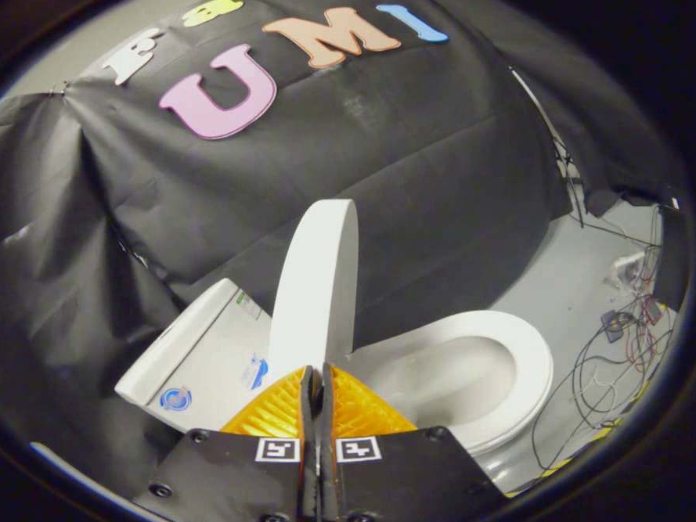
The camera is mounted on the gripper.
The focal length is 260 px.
What is the true 3D distance from the spot at (335, 374) to the black cloth wall near (364, 172), in meters?
0.595 m.
What is the true 3D distance from the spot at (148, 309) to the spot at (164, 160), in meters?
0.485 m.
What is the true 3D distance from the spot at (214, 206) to the spot at (344, 187), in meters?
0.351 m.
What is the true 3D distance from the spot at (268, 230) to the spot at (110, 329), in meters?
0.491 m.
Depth estimate for the spot at (335, 374), please. Report lengths in meters.
0.125 m.
Estimate how far from the lens the black cloth wall near (364, 172) is. Report lengths in meters.
0.619 m.
Given the spot at (110, 329) and the spot at (344, 187), return the one farther from the camera.
The spot at (344, 187).
